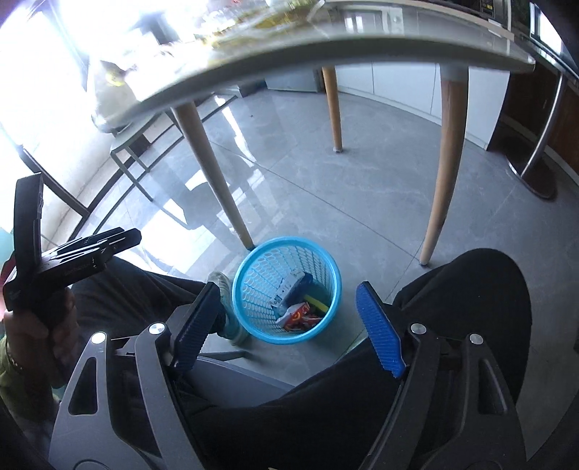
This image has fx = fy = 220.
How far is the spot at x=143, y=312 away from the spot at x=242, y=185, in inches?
33.5 in.
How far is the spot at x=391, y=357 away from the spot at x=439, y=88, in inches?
50.5 in.
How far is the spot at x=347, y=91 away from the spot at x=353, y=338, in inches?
57.6 in.
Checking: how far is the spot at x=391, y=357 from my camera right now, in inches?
2.8 in.
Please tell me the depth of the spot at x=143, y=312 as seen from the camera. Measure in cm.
31.3 cm.
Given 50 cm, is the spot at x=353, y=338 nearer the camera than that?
No.
